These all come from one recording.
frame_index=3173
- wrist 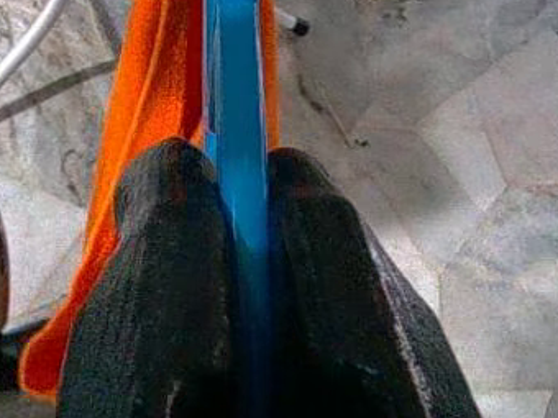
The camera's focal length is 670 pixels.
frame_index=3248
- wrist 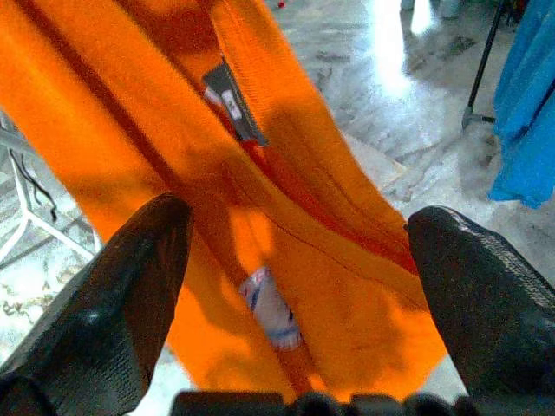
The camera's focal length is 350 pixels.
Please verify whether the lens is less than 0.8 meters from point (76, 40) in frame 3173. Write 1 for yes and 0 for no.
0

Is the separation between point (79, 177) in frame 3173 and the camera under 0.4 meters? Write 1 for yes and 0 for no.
0

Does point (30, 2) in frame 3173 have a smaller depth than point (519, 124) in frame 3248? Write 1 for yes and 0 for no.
0

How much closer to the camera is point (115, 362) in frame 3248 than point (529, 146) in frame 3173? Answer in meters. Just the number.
1.051

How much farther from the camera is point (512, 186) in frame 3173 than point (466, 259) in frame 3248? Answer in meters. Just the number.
0.993

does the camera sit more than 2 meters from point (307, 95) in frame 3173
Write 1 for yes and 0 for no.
0

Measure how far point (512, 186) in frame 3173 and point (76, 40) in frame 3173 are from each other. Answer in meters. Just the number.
0.727

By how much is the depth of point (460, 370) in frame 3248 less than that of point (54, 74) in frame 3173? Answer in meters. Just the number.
0.933

